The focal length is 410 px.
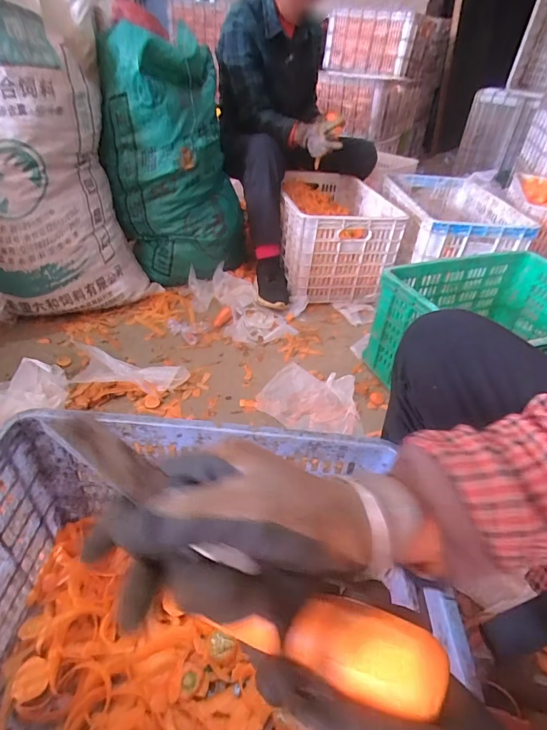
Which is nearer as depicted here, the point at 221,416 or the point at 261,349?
the point at 221,416

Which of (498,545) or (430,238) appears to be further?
(430,238)

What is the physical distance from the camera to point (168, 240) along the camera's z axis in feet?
4.003

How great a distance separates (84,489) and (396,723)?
53.6cm

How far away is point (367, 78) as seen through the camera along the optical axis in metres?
2.146

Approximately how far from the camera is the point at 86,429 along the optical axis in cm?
23.6

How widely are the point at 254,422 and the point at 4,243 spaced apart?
0.725m

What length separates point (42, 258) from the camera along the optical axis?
100.0cm

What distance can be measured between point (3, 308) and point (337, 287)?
3.070 ft

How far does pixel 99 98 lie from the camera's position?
3.297 feet

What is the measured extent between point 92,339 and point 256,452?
0.975 metres

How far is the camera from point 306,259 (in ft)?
3.944

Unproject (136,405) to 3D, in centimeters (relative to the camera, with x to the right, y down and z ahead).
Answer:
(-29.9, 8.8, 88.8)

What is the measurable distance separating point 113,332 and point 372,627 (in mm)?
1047

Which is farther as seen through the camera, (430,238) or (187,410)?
(430,238)

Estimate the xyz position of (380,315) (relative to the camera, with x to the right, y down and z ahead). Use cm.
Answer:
(26.0, -12.0, 98.7)

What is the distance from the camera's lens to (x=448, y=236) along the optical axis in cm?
118.1

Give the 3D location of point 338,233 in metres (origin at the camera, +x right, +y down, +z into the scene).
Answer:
(0.188, -0.377, 1.175)

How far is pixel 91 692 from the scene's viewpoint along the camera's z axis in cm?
50.0

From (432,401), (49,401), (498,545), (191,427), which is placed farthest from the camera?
(49,401)

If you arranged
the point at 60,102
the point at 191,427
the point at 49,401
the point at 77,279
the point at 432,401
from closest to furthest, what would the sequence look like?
the point at 432,401 < the point at 191,427 < the point at 49,401 < the point at 60,102 < the point at 77,279

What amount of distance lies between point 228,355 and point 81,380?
0.350 meters

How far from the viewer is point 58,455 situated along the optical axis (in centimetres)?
56.0
